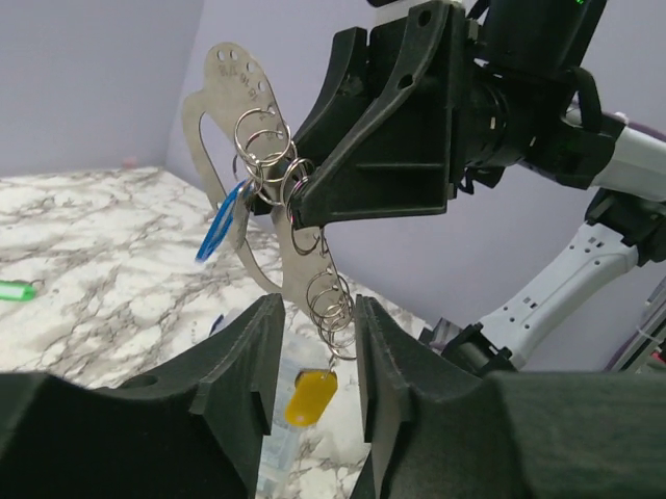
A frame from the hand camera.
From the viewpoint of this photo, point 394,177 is 8 in away.
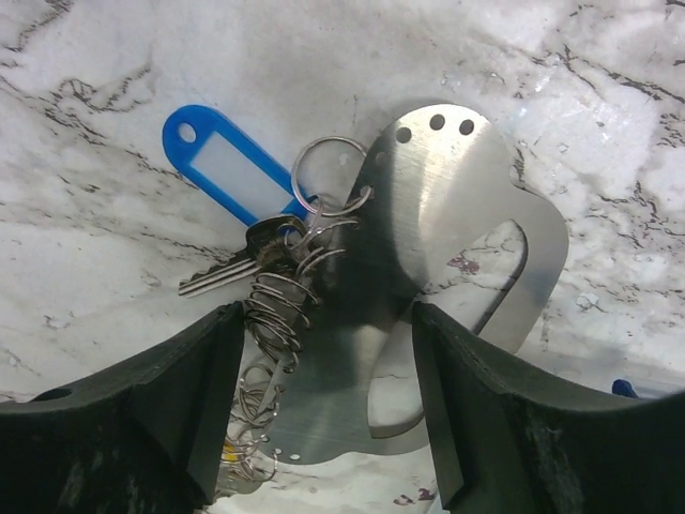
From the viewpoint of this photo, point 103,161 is 5 in away.
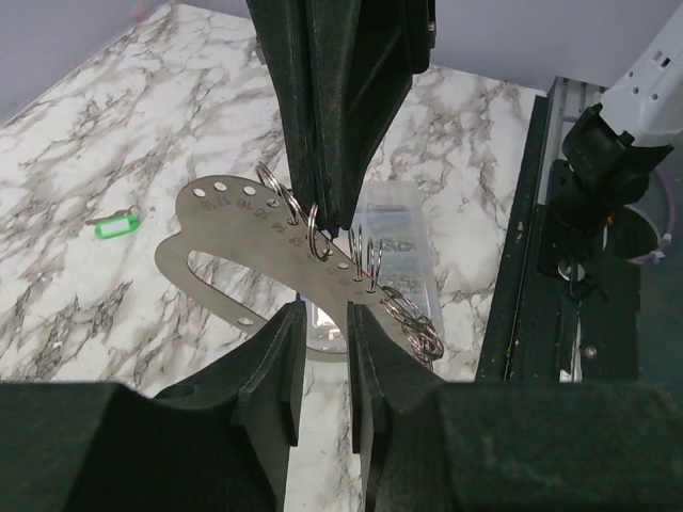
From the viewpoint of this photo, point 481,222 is 21 in away.
